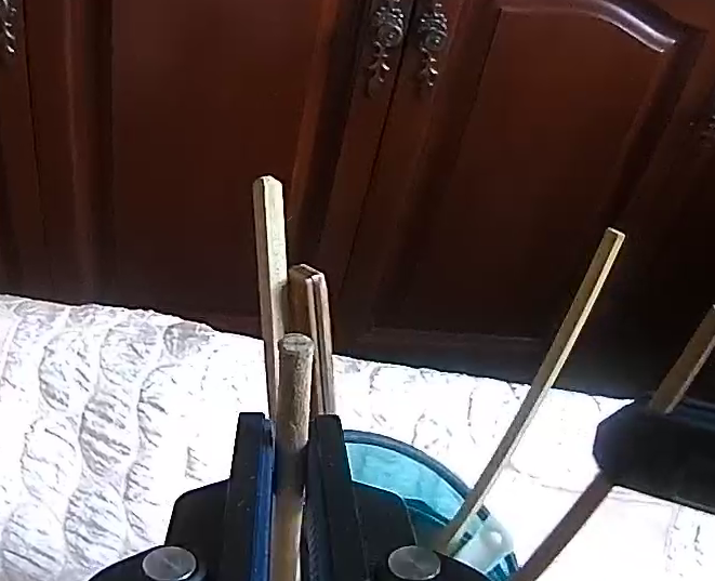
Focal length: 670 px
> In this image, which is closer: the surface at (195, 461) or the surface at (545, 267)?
the surface at (195, 461)
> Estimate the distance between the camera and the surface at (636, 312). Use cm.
98.1 cm
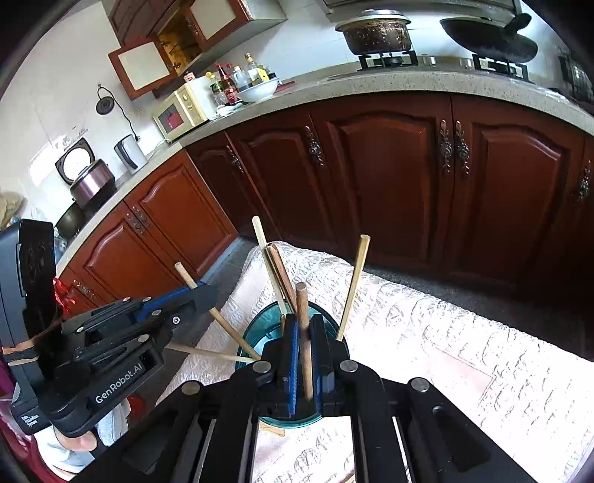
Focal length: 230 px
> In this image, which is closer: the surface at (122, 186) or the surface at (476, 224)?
the surface at (476, 224)
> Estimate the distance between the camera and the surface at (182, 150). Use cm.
97.7 cm
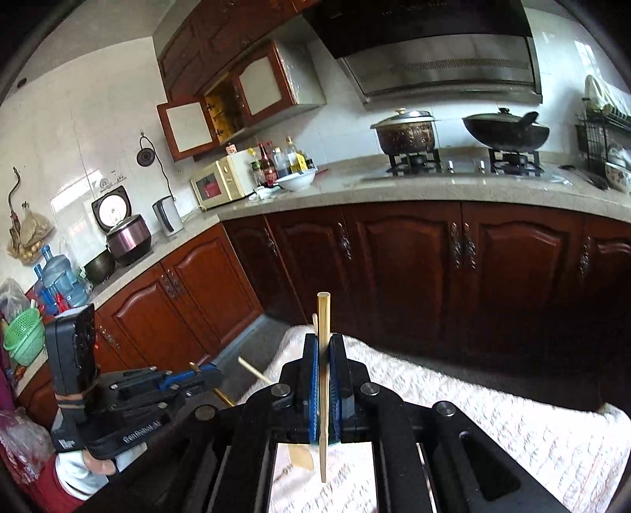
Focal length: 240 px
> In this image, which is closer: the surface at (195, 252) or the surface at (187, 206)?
the surface at (195, 252)
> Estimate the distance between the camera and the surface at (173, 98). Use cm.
113.6 cm
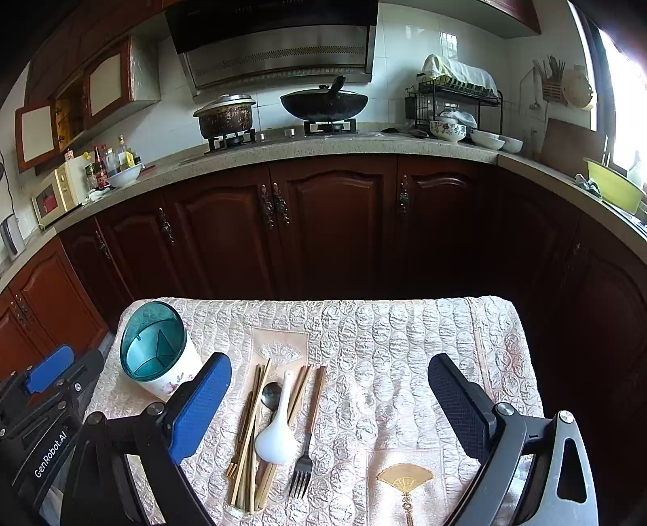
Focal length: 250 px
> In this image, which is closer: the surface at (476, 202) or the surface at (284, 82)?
the surface at (476, 202)
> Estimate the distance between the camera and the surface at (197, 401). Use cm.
7.8 cm
